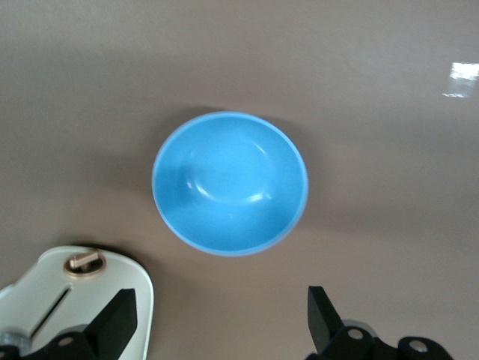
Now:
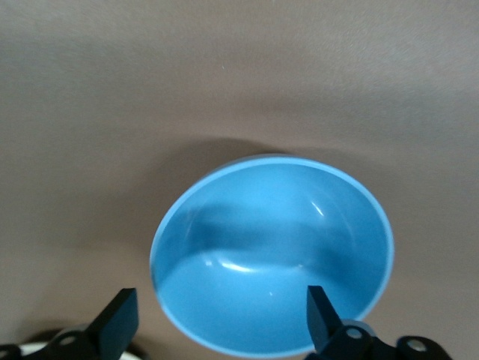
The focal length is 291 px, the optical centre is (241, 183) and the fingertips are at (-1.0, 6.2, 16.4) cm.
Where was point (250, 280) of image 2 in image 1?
[217, 205]
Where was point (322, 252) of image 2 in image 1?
[263, 188]
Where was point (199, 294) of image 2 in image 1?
[183, 209]
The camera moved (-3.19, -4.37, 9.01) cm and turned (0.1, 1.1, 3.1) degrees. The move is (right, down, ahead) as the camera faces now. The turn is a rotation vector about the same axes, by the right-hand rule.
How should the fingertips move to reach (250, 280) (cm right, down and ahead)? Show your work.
In image 1: (217, 205)
Lens distortion: small
With the camera's turn undone = (217, 205) rotated by (-0.1, -1.1, -3.1) degrees = (213, 207)
Shift in y = 207 - 280 = -73 px
Pixels from centre = 207 - 183 = 24 px
Depth = (focal length × move down - pixels from centre × move ahead) / shift = (291 × (-4.37) - 24 × 9.01) / (-73) = (-1271.67 - 216.24) / (-73) = -1487.91 / (-73) = 20.4 cm
Right of the camera = (x - centre x) × depth / focal length = (250 - 241) × 20.4 / 291 = 0.6 cm
Down from the camera = (y - centre y) × depth / focal length = (280 - 183) × 20.4 / 291 = 6.8 cm
Offset = (right, down, depth) - fingertips = (0.6, 6.8, 20.4) - (-1.0, 6.2, 16.4) = (1.6, 0.6, 4.0) cm
Between the fingers? no
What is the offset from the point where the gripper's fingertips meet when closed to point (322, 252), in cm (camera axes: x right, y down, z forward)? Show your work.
In image 1: (263, 188)
Lens distortion: small
With the camera's turn undone = (263, 188) rotated by (-0.1, -1.1, -3.1) degrees = (258, 187)
Shift in y = 187 - 252 = -65 px
Pixels from centre = 187 - 183 = 4 px
Depth = (focal length × move down - pixels from centre × move ahead) / shift = (291 × (-4.37) - 4 × 9.01) / (-65) = (-1271.67 - 36.04) / (-65) = -1307.71 / (-65) = 20.1 cm
Right of the camera = (x - centre x) × depth / focal length = (322 - 241) × 20.1 / 291 = 5.6 cm
Down from the camera = (y - centre y) × depth / focal length = (252 - 183) × 20.1 / 291 = 4.8 cm
Offset = (right, down, depth) - fingertips = (5.6, 4.8, 20.1) - (-1.0, 6.2, 16.4) = (6.6, -1.4, 3.7) cm
Between the fingers? no
